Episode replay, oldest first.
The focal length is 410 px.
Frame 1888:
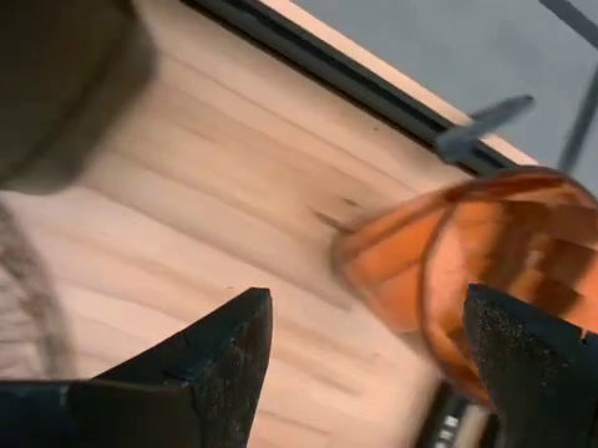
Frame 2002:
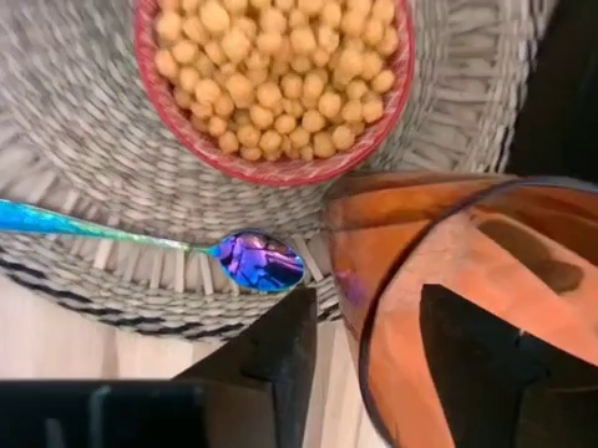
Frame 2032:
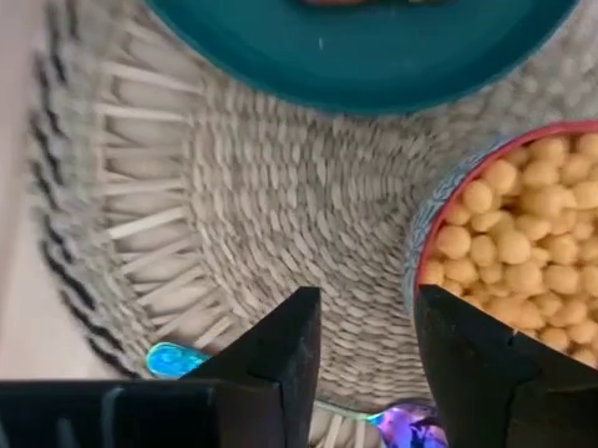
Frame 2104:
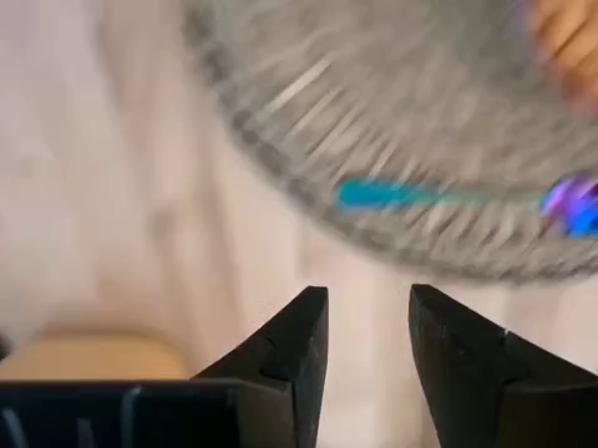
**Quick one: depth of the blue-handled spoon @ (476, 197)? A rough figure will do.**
About 218mm.

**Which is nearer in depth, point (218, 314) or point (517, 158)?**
Point (517, 158).

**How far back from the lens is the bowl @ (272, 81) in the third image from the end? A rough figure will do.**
About 189mm.

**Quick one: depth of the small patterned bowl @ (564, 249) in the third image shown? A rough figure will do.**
About 142mm.

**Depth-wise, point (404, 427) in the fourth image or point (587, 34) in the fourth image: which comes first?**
Point (587, 34) in the fourth image.

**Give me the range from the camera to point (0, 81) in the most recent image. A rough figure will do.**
About 223mm.

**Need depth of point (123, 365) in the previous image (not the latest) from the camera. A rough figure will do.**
About 194mm.

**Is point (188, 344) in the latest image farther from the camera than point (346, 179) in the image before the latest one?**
Yes.

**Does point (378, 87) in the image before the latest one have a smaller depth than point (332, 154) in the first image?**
Yes.

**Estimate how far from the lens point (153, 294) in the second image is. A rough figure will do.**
About 248mm.

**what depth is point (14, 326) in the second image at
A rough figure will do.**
About 250mm.

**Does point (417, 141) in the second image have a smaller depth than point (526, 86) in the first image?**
Yes.

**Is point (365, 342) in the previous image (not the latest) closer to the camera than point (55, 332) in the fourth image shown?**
Yes.

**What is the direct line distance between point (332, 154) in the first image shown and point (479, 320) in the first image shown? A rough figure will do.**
About 209mm.

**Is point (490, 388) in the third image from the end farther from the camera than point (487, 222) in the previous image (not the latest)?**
No.

